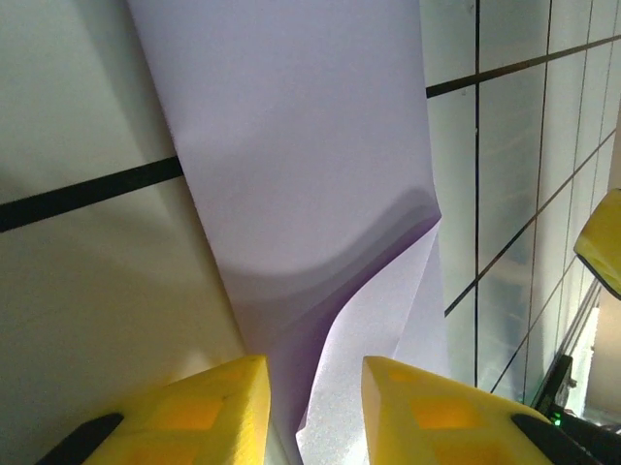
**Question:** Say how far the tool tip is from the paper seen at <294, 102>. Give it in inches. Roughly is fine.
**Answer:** About 3 in

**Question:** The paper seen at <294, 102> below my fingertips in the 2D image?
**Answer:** No

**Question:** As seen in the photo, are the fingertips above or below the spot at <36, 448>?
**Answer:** Above

